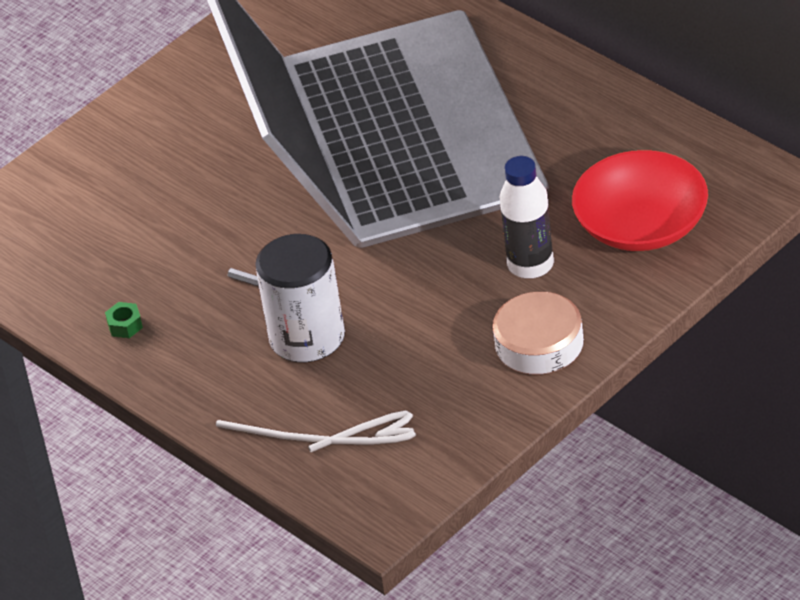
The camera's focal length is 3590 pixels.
Input: The bowl — how wide is it in reality?
Output: 0.13 metres.
Input: How wide do my fingers need to spread to hold the can at pixel <538, 333>?
Output: 0.08 metres.
Input: 0.018 metres: is the nut wider than that? True or false?
Output: True.
Input: The bowl at pixel <640, 199> and the nut at pixel <122, 314>: distance?
Output: 0.53 metres.
